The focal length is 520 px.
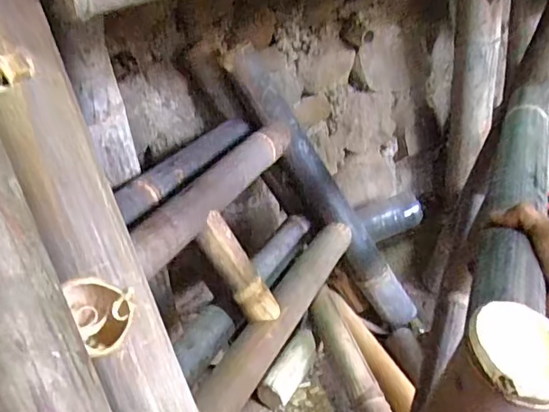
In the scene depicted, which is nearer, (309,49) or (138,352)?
(138,352)

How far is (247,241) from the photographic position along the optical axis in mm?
1176

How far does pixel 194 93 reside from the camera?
101.8cm

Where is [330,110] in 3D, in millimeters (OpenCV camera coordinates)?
(127, -215, 1185)

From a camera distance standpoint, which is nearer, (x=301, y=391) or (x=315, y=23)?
(x=301, y=391)

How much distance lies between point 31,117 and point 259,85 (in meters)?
0.60

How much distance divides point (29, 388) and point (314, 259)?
0.64m

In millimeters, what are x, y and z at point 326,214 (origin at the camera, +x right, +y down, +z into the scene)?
(96, 16, 967)

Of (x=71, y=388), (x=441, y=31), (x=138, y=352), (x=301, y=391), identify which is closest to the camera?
(x=71, y=388)

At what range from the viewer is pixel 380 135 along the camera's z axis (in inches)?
49.63

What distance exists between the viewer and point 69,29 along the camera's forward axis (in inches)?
23.42

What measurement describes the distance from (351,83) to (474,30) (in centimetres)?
27.8

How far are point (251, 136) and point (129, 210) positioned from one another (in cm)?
25.5

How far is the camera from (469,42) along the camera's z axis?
1.13 meters

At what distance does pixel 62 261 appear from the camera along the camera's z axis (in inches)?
13.60

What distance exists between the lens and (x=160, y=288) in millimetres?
925

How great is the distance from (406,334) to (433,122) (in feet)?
2.01

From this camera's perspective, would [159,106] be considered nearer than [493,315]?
No

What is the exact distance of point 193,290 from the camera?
1137mm

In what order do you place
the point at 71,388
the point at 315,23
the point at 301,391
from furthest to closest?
the point at 315,23, the point at 301,391, the point at 71,388

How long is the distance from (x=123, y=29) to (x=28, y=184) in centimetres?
67.8

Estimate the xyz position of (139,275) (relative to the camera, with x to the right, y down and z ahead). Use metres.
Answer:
(-0.096, 0.049, 0.372)

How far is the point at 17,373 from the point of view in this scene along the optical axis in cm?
29.8
